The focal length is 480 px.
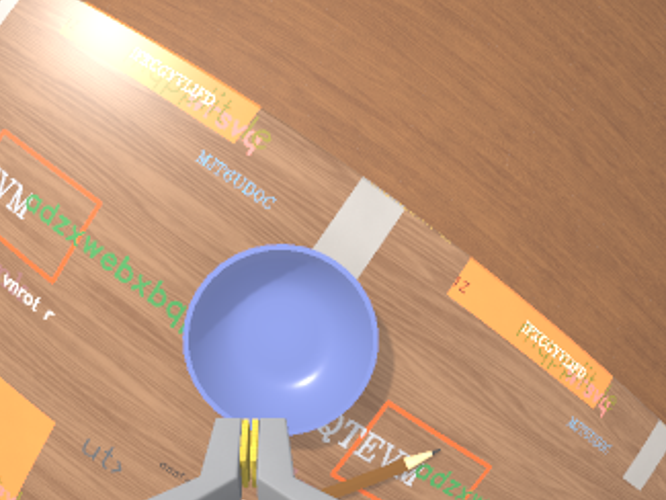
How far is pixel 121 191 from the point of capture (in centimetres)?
26.5

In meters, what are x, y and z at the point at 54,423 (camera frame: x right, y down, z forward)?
(-0.180, 0.112, 0.259)

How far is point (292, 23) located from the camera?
0.931 metres

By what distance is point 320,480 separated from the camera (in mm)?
278

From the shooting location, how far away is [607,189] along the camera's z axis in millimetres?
1010

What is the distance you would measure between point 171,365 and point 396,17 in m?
0.928

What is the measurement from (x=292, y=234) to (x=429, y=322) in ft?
0.323

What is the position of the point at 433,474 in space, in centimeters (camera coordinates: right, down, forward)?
(6.8, 14.6, 28.6)

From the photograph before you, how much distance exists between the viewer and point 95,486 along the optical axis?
0.262 metres

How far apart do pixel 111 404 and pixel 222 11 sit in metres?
0.896

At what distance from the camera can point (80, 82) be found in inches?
10.29

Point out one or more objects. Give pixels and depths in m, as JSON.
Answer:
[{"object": "pencil", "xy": [376, 476], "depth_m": 0.272}, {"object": "bowl", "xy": [281, 337], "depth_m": 0.271}]

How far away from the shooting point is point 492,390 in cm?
29.0

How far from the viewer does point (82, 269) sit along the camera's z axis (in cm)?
26.2
